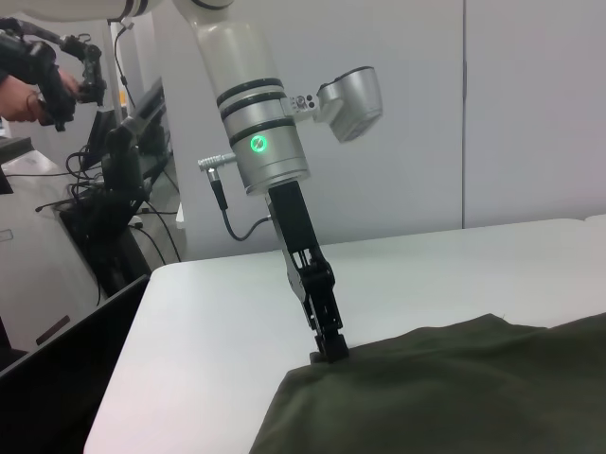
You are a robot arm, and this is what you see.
Q: How far is pixel column 489, row 251 from me, looking through this camera? (Unit: mm) Digits only.
A: 724
Q: How much depth separates pixel column 557, row 392 from pixel column 13, row 245? (Unit: mm) Digits only.
A: 1125
Q: Give the depth of the shirt at column 454, row 388 relative to the camera. (Unit: mm) Digits only.
A: 428
Q: quick check: pixel column 53, row 311 or pixel column 568, row 21 closer to cam?
A: pixel column 568, row 21
Q: Would pixel column 154, row 247 be farther from the viewpoint than pixel column 437, row 36? Yes or no?
A: yes
